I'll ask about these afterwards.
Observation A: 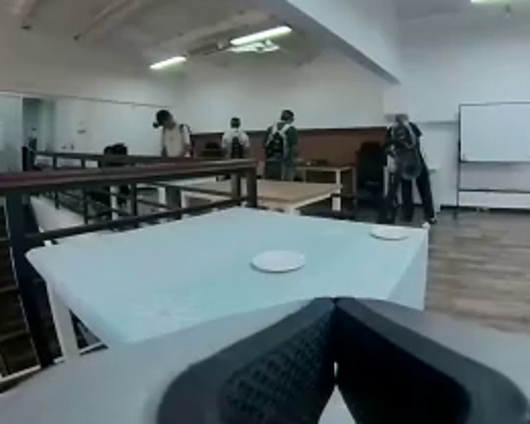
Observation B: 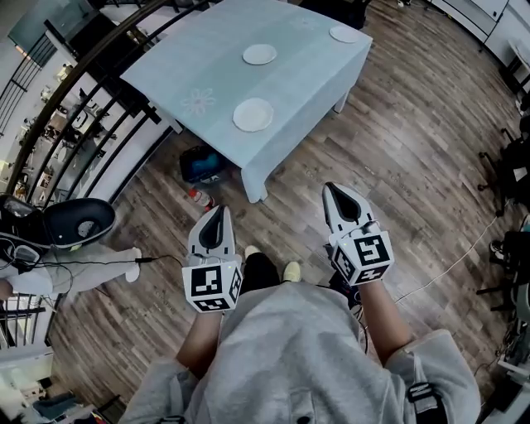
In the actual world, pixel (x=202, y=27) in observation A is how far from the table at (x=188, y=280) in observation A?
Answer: 18.7 feet.
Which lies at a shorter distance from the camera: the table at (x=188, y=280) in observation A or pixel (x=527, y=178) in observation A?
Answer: The table at (x=188, y=280) in observation A.
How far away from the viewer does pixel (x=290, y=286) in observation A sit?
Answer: 2.5 feet.
